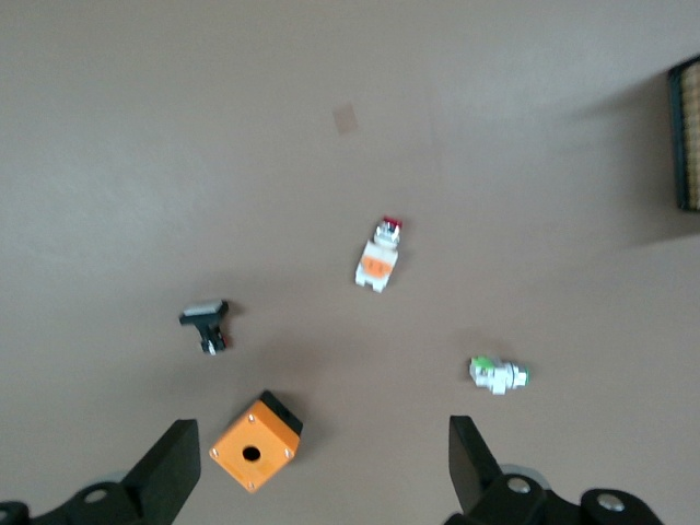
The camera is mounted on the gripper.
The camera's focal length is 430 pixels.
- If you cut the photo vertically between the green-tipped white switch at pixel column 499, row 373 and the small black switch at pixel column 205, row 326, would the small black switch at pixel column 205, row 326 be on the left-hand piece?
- yes
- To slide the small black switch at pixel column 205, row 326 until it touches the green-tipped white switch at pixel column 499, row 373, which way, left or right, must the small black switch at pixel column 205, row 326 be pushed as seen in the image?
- right
